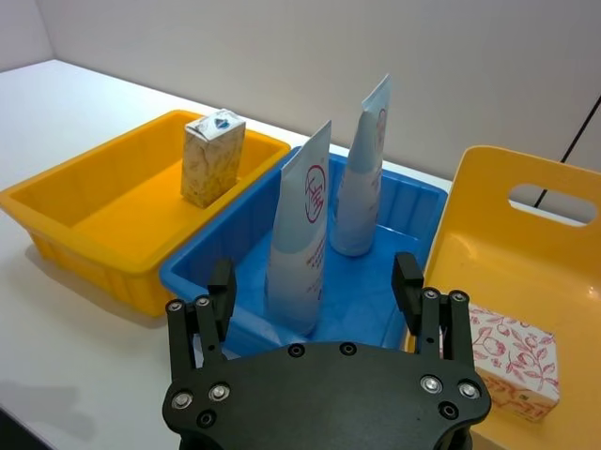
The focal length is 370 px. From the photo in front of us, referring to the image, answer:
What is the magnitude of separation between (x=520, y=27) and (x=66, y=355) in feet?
1.815

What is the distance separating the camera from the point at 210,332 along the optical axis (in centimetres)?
14.0

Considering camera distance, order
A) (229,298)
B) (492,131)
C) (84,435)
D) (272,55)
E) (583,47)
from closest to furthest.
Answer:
(229,298) < (84,435) < (583,47) < (492,131) < (272,55)

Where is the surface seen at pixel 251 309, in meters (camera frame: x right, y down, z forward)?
(-0.045, 0.078, 0.330)

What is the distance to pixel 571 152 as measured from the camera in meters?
0.459

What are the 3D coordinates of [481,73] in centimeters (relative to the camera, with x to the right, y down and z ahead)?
(22.0, -18.4, 44.8)

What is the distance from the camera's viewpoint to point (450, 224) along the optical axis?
0.421m

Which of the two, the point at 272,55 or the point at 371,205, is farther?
the point at 272,55

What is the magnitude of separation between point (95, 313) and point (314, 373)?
0.281 metres

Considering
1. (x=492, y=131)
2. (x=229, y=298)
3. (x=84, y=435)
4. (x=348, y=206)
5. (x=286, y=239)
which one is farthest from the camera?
(x=492, y=131)

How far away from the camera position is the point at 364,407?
0.323 feet

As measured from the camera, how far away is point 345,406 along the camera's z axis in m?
0.099

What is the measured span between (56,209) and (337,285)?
285mm

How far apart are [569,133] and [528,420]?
1.134 ft

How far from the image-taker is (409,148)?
1.768ft

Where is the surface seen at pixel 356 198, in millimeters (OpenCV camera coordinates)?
(48, -22, 330)

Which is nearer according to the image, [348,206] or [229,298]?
[229,298]

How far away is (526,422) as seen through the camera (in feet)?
0.922

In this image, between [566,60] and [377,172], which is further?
[566,60]

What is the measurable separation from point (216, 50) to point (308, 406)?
59.3 cm

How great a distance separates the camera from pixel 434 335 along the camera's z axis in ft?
0.446

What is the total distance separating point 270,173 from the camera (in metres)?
0.379

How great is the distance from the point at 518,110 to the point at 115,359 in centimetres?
51.3
